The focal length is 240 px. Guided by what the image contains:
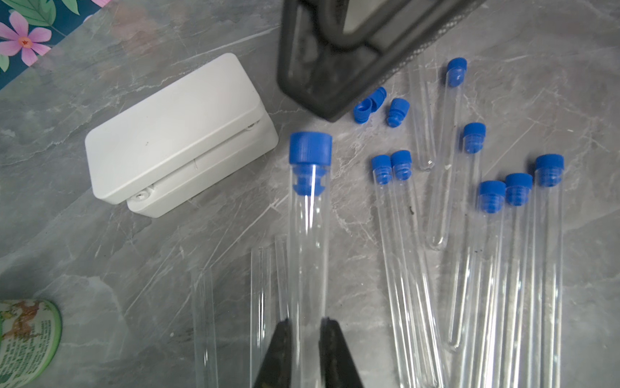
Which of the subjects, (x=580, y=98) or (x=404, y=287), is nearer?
(x=404, y=287)

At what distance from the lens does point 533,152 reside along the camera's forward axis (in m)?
0.191

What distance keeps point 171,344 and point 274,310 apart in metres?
0.086

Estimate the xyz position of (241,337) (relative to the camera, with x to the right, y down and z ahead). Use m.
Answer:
(-0.052, 0.102, 0.185)

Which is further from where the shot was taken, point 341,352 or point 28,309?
point 28,309

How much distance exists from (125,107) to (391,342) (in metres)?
0.346

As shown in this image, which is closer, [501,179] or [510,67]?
[501,179]

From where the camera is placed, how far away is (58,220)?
0.811 feet

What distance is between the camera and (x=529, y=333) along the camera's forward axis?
15.6 cm

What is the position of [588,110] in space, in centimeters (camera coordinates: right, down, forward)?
(22.6, -6.4, 19.4)

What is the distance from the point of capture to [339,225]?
19.9cm

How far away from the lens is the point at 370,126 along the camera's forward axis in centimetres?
22.3

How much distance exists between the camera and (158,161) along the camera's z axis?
0.182 metres

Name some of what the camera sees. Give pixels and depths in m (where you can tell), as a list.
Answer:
- held tube (309, 239)
- grey marbled tabletop (89, 239): 0.235 m
- shut white box (176, 127): 0.189 m

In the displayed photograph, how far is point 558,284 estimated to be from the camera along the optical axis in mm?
162

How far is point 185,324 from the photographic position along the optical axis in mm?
195

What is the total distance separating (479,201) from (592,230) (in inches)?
2.88

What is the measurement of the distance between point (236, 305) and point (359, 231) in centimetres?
11.2
